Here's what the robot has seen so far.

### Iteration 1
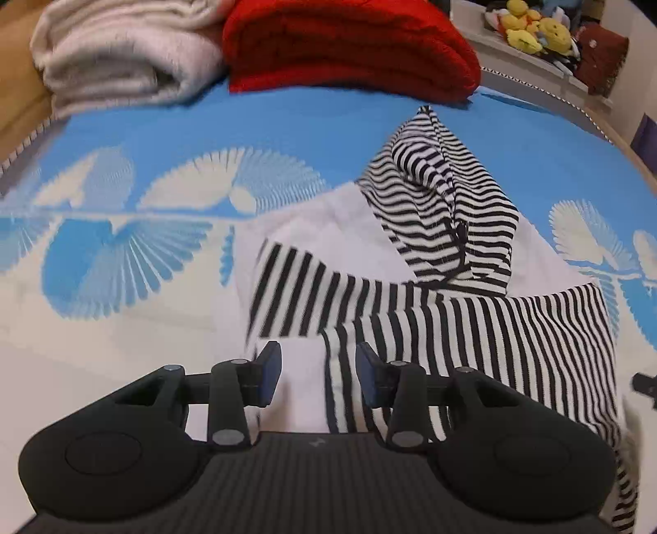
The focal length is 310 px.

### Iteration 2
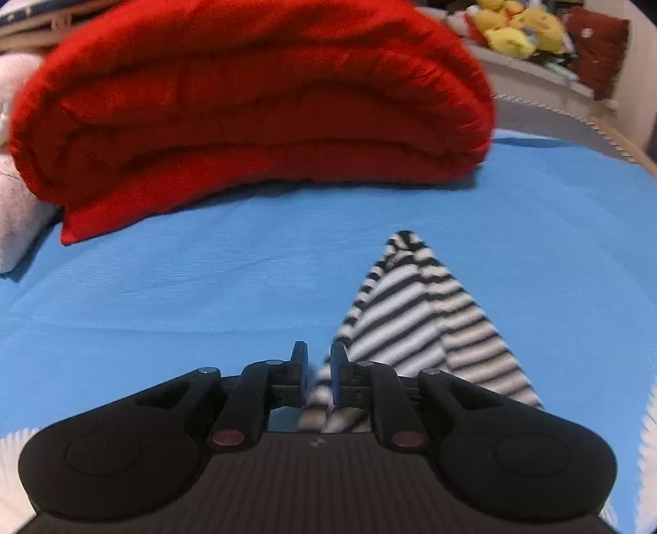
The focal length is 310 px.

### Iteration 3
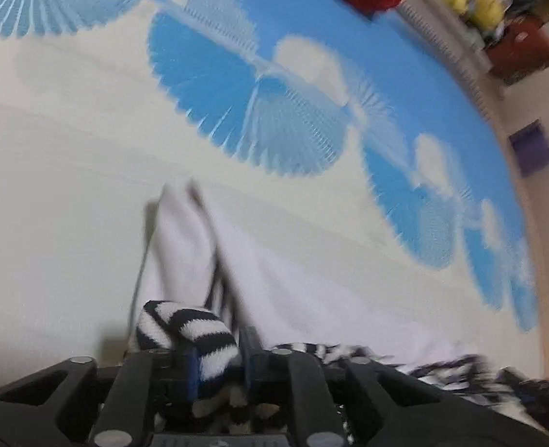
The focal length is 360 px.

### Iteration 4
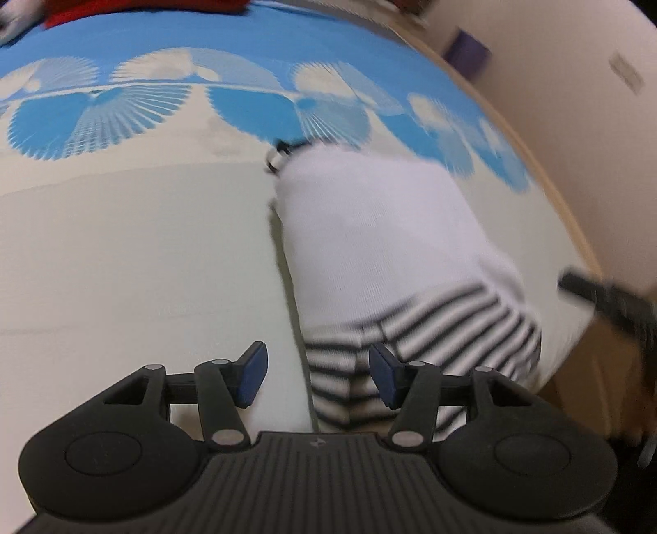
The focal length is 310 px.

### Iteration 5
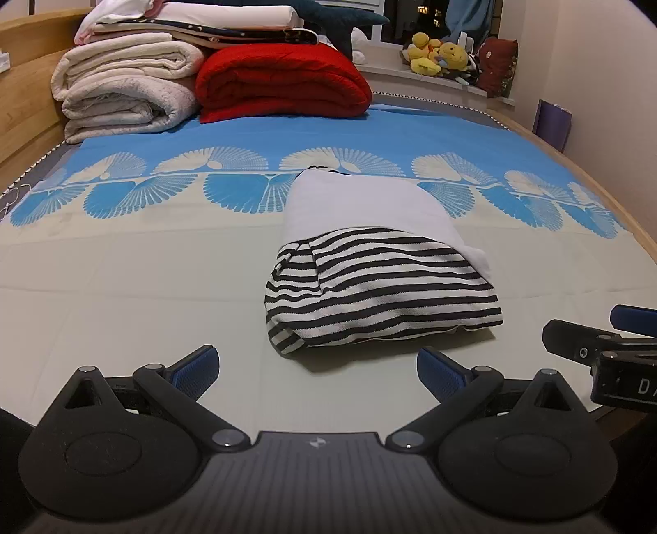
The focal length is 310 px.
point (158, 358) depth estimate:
11.3 in.
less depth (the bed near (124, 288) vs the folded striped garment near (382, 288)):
The folded striped garment.
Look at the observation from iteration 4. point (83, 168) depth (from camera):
8.8 in.
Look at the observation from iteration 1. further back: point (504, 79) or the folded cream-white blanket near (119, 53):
Point (504, 79).
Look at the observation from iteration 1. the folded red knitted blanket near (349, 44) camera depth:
18.8 in.
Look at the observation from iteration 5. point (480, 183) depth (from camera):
25.4 in.
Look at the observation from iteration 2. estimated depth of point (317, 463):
2.1 in.
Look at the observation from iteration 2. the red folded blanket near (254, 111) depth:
9.0 in.
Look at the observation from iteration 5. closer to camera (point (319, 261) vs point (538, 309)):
Point (319, 261).
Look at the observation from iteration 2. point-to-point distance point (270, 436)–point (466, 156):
13.2 in.
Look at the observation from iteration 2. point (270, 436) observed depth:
2.4 in.
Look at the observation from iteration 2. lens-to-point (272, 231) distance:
11.3 in.
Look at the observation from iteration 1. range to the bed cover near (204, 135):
18.1 in.
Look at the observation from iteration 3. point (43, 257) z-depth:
7.2 in.
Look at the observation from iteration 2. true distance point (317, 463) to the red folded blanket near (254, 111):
10.1 in.
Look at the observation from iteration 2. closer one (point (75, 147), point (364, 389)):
Point (364, 389).
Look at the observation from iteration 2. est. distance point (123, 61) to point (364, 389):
10.8 in.
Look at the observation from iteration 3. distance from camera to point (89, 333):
7.3 in.
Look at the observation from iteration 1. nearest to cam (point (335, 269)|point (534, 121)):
Point (335, 269).
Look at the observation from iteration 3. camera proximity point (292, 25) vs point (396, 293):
Point (396, 293).
